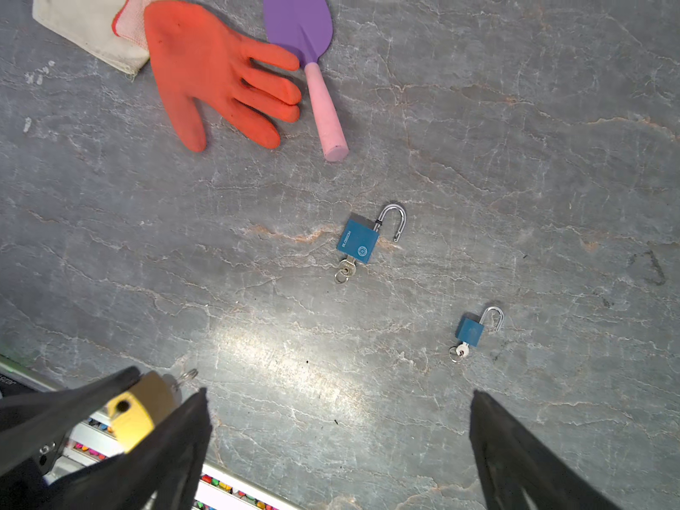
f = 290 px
### vertical distance from gripper axis to the padlock at column 138, row 410 (end-effector frame)? A rough figure will do. Reply in plain English.
7 millimeters down in the wrist view.

### Tell me which way, left or right, the TCP should go for the padlock at column 138, row 410. Reply in plain English.
Left, judging by the image.

